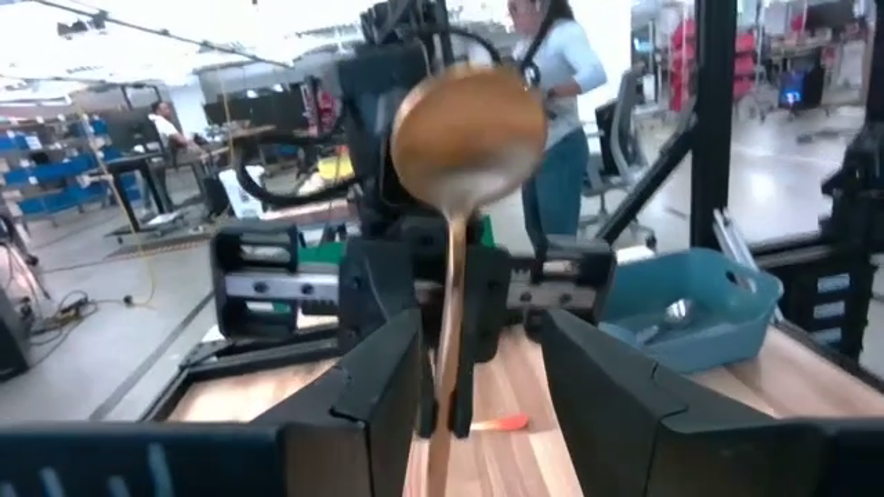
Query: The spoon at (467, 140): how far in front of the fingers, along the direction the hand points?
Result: Around 0.04 m.
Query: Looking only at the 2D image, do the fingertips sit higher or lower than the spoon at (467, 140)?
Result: Lower.
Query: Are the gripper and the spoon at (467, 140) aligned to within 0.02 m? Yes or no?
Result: No.
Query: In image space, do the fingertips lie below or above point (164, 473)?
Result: Above.
